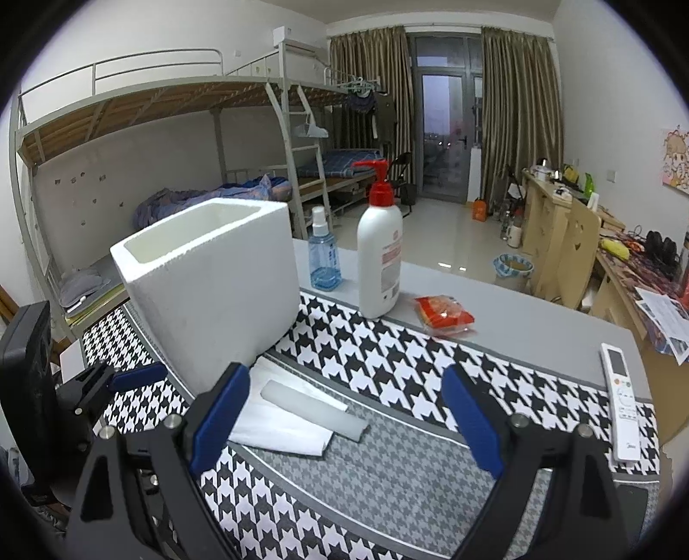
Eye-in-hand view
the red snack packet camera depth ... 32 centimeters
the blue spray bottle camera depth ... 39 centimeters
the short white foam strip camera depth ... 23 centimeters
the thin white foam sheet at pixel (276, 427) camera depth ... 22 centimeters
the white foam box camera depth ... 22 centimeters
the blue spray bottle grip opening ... 4 centimeters
